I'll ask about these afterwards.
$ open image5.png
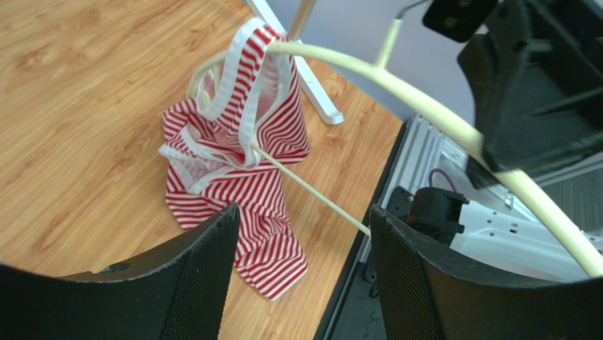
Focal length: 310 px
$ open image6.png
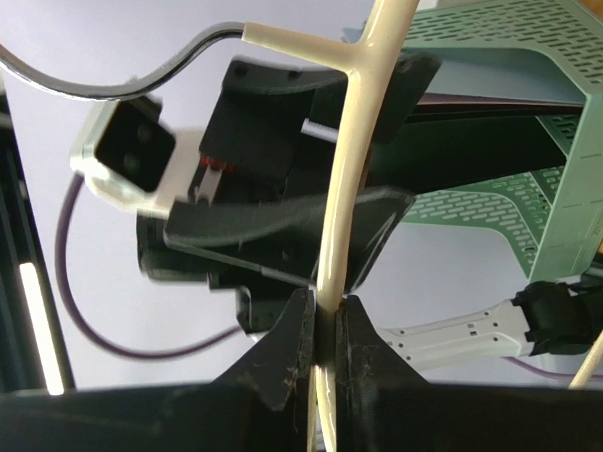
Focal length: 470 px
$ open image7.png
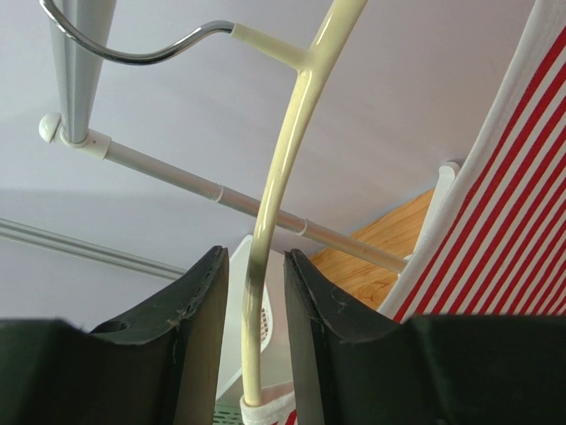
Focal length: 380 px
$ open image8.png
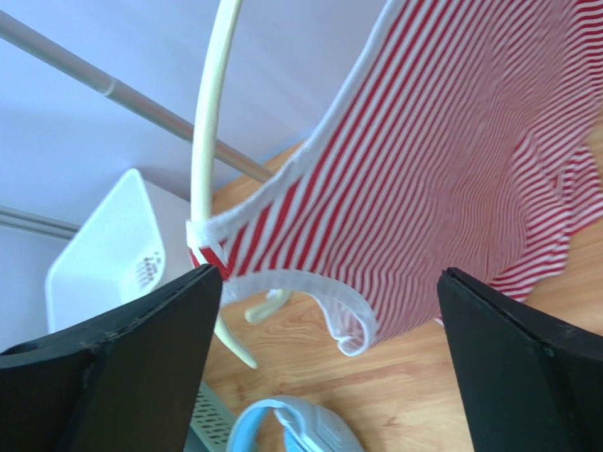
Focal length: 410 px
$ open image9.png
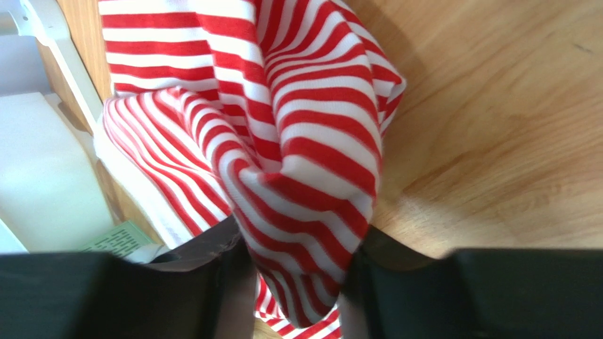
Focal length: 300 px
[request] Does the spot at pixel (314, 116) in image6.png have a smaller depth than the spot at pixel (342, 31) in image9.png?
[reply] nope
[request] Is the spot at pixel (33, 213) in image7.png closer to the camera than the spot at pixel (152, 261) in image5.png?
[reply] nope
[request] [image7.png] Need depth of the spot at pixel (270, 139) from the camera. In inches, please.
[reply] 23.7 inches
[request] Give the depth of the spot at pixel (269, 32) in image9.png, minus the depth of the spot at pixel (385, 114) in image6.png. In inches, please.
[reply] -5.2 inches
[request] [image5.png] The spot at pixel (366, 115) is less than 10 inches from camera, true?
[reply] nope
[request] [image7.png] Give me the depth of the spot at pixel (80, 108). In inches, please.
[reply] 8.6 inches
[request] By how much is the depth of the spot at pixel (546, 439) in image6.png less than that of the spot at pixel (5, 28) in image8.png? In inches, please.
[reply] 12.1 inches
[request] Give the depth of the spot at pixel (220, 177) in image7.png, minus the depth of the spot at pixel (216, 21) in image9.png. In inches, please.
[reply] 22.6 inches
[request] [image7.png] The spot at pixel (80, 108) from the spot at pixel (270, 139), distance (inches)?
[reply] 15.8 inches
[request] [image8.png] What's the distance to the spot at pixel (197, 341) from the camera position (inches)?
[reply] 5.1 inches
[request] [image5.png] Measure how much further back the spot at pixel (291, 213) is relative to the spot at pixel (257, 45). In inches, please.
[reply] 11.2 inches
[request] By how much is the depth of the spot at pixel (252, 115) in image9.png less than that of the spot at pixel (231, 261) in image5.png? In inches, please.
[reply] 1.2 inches
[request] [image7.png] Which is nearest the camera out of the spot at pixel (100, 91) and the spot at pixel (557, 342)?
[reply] the spot at pixel (557, 342)
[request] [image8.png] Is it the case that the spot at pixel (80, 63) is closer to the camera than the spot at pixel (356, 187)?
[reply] nope
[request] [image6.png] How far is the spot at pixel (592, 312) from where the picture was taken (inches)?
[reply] 22.0 inches
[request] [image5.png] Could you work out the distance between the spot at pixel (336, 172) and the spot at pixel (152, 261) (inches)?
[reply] 19.5 inches
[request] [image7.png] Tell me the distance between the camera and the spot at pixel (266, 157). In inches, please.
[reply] 25.0 inches
